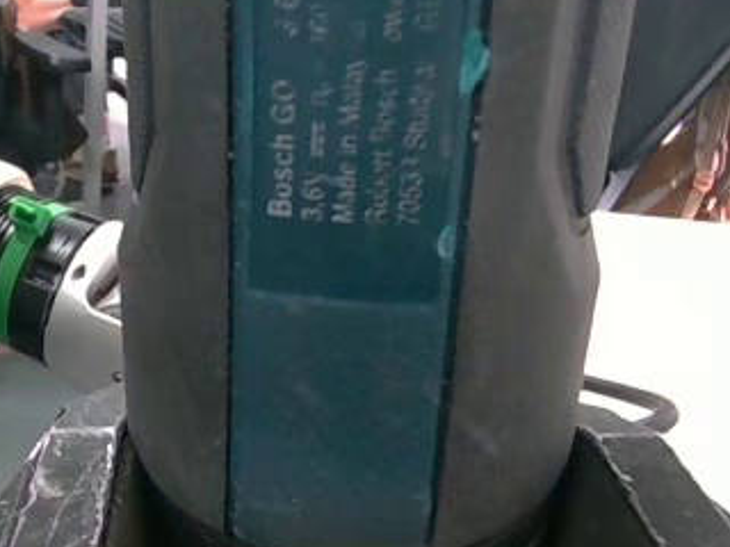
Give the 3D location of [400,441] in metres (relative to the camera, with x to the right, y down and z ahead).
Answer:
(0.002, 0.012, 0.064)

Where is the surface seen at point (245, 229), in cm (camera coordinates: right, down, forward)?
(-0.8, -0.3, 6.1)

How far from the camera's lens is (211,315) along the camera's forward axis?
0.206ft

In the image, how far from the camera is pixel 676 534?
65mm

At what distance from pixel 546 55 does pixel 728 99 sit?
1.30 meters

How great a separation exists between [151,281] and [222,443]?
0.043ft

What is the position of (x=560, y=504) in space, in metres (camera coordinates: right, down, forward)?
(0.017, 0.020, 0.079)

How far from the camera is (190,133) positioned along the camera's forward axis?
0.198 ft

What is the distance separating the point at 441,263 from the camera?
2.40 inches

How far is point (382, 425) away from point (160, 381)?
0.057 ft

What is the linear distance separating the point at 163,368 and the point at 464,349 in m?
0.02

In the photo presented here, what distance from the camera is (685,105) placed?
1.20m

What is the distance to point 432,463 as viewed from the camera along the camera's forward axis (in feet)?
0.21

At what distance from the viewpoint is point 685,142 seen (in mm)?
1296

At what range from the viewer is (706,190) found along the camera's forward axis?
4.216 ft

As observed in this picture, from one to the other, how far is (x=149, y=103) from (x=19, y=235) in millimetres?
237

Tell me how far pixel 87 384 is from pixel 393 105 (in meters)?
0.24

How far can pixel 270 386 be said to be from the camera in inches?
2.49
